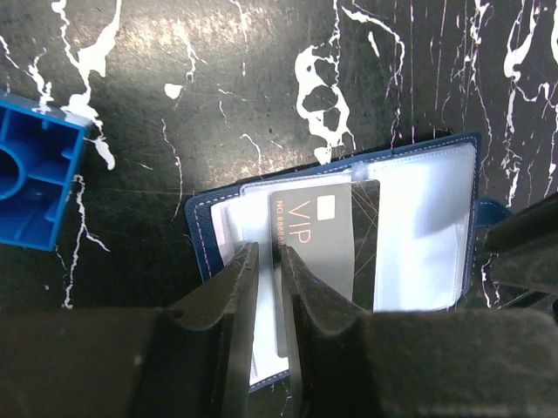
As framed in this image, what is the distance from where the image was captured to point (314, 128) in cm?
15.1

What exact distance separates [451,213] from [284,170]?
0.103 meters

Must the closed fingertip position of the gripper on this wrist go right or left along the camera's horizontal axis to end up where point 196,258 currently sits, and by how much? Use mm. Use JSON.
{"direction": "left", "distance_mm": 30}

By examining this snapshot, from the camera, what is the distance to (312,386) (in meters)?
0.062

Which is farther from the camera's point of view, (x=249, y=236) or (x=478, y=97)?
(x=478, y=97)

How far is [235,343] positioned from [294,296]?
0.024 meters

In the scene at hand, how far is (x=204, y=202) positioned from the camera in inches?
5.48

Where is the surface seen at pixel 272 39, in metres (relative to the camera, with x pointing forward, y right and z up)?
(0.132, 0.000, 0.067)

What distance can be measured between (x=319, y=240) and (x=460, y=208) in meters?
0.091

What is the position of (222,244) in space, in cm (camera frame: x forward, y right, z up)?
(14.6, -2.1, -1.4)

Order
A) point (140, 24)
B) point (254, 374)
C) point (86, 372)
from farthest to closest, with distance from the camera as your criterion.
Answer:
point (254, 374) → point (140, 24) → point (86, 372)

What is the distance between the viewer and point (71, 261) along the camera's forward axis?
0.413 ft

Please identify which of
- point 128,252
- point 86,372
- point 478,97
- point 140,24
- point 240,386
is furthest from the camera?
point 478,97

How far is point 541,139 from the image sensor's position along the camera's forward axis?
8.70 inches

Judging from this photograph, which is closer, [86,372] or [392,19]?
[86,372]

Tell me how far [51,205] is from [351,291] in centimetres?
13.5

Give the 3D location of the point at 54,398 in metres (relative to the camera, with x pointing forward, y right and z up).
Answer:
(0.029, -0.018, -0.016)

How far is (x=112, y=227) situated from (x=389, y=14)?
0.148 meters

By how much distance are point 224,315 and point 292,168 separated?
0.091 meters

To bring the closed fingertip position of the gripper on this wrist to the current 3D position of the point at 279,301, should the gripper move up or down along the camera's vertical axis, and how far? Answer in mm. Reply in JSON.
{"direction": "down", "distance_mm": 24}

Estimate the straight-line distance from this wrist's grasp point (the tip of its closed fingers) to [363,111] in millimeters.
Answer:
79

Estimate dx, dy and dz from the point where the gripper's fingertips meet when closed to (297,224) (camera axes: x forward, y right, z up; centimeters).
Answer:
(0.3, 1.3, 1.3)

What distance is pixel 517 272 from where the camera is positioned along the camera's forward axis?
145mm

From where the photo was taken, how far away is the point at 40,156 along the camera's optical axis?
0.090m

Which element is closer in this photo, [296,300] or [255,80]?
[296,300]

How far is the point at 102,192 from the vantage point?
0.124m

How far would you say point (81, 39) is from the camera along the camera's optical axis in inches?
4.25
